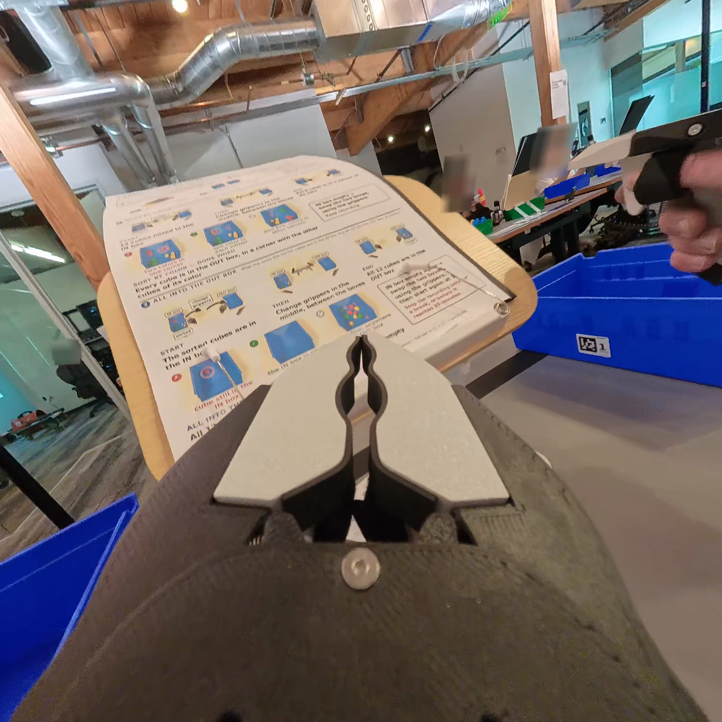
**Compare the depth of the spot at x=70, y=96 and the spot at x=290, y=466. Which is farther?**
The spot at x=70, y=96.

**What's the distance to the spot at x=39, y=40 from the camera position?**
70.2 inches.

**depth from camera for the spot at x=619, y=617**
1.8 inches.

